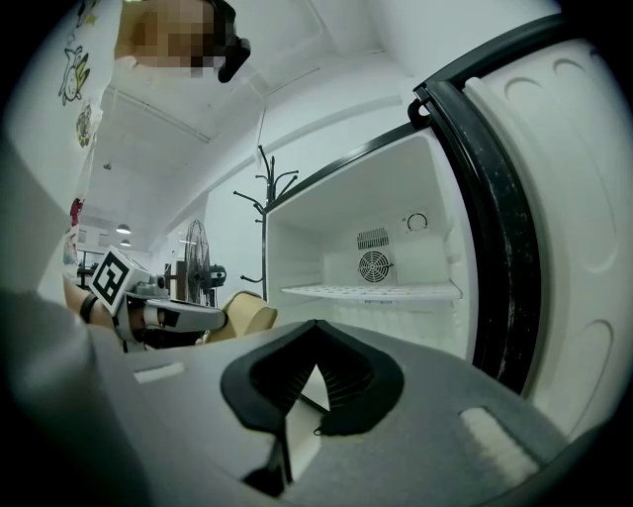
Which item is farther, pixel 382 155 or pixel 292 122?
pixel 292 122

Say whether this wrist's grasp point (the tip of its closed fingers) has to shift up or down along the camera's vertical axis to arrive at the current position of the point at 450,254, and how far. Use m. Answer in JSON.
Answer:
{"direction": "up", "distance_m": 0.045}

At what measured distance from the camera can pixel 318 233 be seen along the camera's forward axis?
48.3cm

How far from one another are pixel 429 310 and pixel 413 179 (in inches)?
10.68

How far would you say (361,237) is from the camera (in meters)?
0.407

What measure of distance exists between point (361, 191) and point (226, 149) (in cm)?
202.3

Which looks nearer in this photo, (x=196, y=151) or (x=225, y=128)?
(x=225, y=128)

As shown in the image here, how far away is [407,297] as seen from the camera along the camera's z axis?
17.5cm

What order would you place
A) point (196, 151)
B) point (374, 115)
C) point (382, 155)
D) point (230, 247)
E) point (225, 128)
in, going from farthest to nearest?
point (196, 151)
point (225, 128)
point (230, 247)
point (374, 115)
point (382, 155)

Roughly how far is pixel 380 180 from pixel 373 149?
6.3 cm

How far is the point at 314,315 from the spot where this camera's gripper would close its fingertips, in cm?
34.8

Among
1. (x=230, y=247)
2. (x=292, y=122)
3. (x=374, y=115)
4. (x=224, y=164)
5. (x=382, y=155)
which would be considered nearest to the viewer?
(x=382, y=155)

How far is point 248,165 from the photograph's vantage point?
4.055 feet

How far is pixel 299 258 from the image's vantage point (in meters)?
0.425

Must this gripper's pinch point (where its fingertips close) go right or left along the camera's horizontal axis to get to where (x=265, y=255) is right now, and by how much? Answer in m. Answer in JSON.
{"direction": "left", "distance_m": 0.122}

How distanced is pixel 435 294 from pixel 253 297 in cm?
24.8

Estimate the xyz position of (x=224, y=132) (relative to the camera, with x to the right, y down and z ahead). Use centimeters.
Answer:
(-136.6, -171.4, 163.7)

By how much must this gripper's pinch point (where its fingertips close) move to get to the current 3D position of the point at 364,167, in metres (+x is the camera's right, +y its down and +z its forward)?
(0.077, -0.175, 0.096)

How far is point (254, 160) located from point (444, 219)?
1510 mm

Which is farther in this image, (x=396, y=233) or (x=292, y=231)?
(x=292, y=231)

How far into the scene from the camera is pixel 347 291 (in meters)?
0.262

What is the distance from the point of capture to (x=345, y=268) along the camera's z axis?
43.4 centimetres

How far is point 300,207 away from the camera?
0.330 meters

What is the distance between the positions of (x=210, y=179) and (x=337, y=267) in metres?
2.009

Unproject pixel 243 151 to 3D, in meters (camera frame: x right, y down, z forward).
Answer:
(-0.742, -0.992, 1.256)

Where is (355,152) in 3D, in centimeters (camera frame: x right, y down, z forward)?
(5.7, -14.7, 19.9)

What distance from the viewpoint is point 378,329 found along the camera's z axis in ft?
1.142
